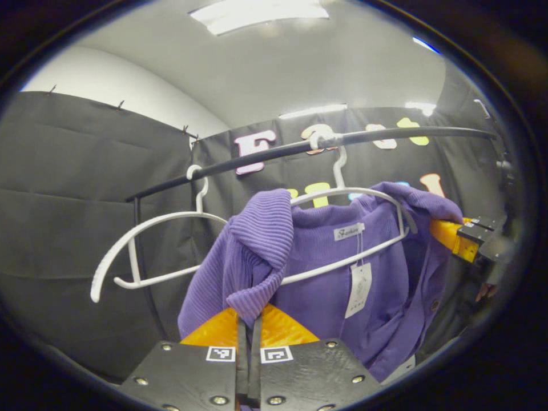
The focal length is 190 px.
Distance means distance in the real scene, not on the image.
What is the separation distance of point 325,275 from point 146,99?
178.7 centimetres

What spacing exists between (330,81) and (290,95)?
63.6 cm

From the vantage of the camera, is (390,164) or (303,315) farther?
(390,164)

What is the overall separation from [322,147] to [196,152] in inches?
47.48

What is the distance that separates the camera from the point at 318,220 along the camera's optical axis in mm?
189

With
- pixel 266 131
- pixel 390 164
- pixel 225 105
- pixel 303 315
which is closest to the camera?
pixel 303 315

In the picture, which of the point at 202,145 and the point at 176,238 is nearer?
the point at 176,238

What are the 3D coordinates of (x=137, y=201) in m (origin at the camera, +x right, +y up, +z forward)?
(-0.337, 0.012, 0.364)

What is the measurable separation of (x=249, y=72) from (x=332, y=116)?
4.614 ft

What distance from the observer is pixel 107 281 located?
479 millimetres

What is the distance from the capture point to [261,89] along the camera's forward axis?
6.560ft

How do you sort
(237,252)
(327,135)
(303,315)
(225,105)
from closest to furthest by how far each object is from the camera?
(237,252) → (303,315) → (327,135) → (225,105)

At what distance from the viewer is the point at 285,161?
3.402 feet

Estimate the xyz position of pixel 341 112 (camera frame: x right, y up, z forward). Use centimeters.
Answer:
(48.0, 70.4, 103.0)

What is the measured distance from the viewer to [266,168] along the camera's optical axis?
3.446ft

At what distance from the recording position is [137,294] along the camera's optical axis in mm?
592

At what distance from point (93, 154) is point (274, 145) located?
102.3 cm

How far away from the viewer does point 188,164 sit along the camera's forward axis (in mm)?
1181

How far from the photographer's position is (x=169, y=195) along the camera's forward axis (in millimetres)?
954

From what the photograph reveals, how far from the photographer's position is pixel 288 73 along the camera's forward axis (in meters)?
1.693

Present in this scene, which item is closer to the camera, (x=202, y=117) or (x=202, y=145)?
(x=202, y=145)

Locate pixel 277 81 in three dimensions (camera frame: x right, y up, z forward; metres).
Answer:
(0.130, 1.806, 1.862)

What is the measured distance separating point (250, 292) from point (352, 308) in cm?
18.3
